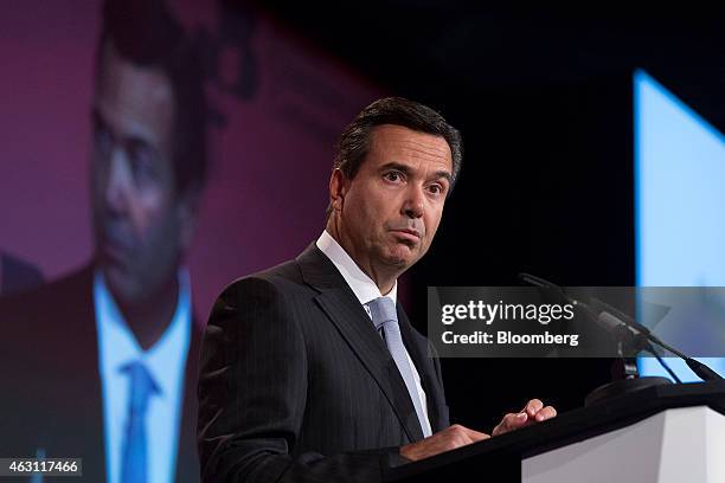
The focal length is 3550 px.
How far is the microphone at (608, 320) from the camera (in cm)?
439.4
